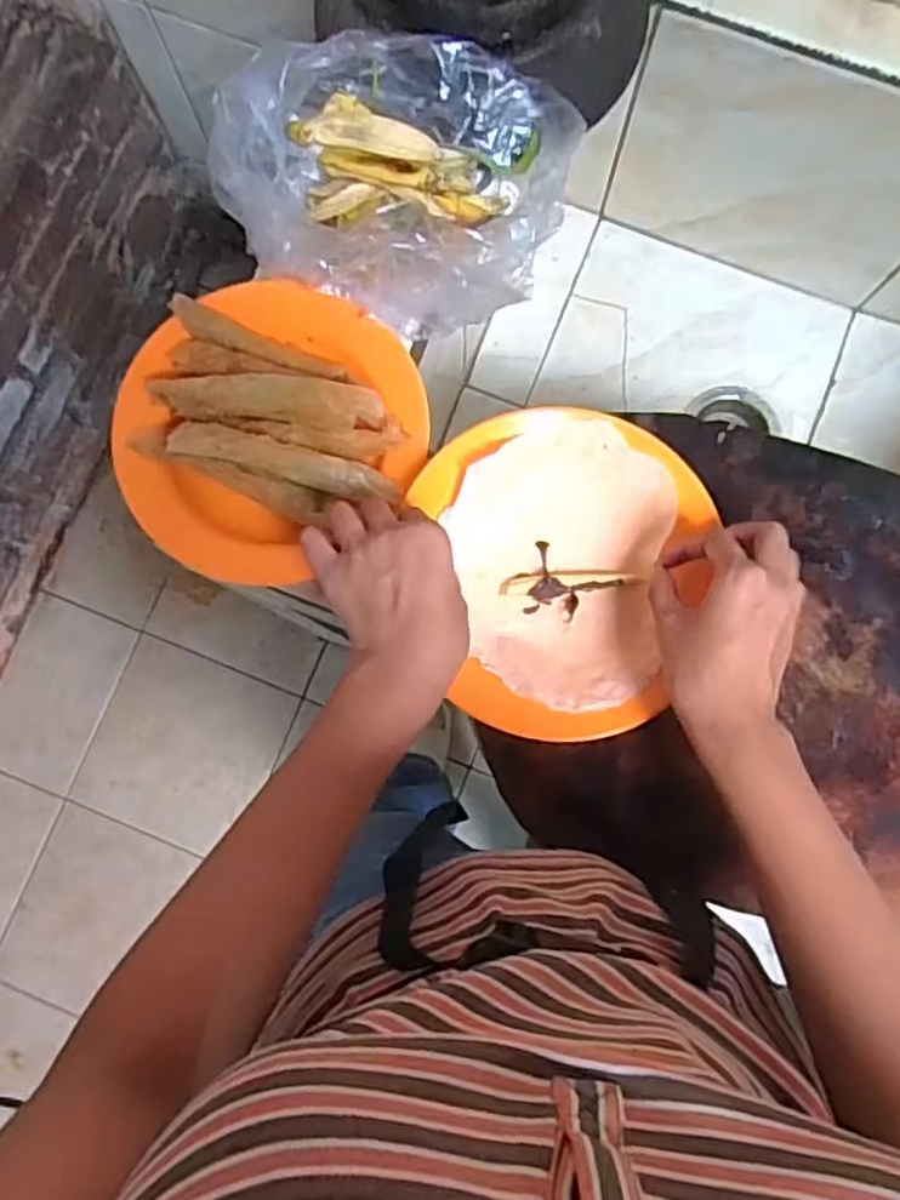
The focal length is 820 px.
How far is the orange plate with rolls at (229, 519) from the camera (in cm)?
56.2
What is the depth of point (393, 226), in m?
0.53
